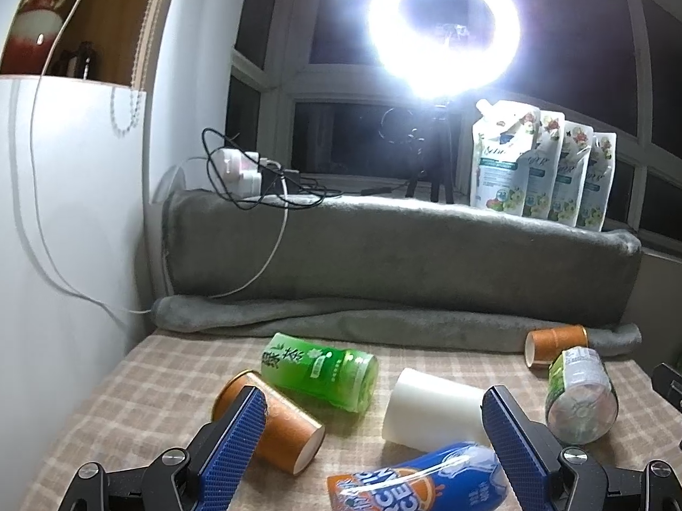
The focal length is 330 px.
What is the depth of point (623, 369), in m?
0.422
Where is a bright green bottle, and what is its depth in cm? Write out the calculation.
Pixel: (337, 376)
Edges: (311, 395), (324, 346)
Span in pixels = sqrt((324 - 311)**2 + (395 - 346)**2) = 51 px
Real span ~ 5.2 cm
Depth = focal length * real span / span in pixels = 330 * 5.2 / 51 = 33.6 cm
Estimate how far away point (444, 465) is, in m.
0.199
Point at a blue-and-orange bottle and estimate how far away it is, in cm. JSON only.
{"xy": [385, 509], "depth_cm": 17.0}
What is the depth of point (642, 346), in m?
0.521
